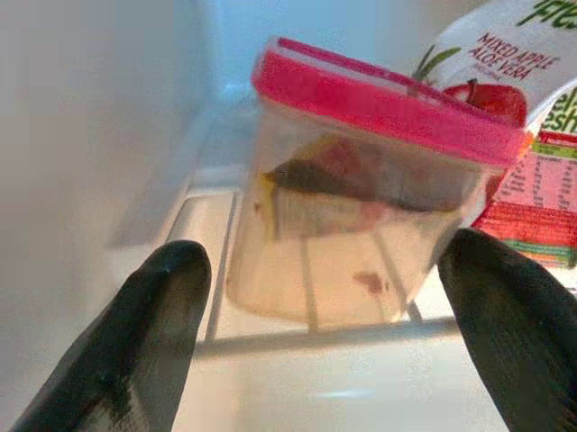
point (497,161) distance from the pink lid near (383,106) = 2.9 centimeters.
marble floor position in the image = Not found.
